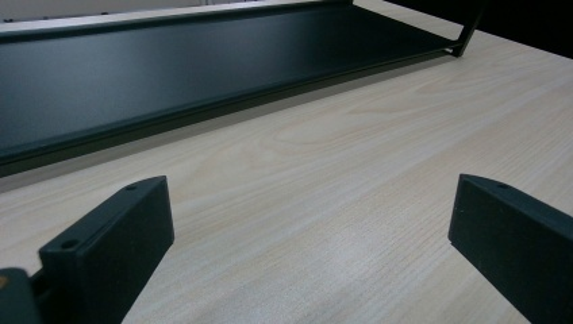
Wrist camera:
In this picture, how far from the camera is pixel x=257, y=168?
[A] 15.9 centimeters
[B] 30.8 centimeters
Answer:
[A] 15.9 centimeters
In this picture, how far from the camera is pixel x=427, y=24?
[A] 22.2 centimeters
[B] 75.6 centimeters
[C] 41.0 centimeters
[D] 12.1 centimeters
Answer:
[C] 41.0 centimeters
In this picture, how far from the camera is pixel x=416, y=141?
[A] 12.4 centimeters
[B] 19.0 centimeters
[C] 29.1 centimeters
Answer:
[B] 19.0 centimeters
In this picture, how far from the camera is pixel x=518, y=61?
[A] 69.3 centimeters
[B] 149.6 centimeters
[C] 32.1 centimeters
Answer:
[C] 32.1 centimeters
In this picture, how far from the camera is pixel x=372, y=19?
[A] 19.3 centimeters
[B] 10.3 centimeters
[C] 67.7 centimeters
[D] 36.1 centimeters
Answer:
[D] 36.1 centimeters
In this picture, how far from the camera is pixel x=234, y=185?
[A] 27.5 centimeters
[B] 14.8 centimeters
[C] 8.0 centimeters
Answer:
[B] 14.8 centimeters
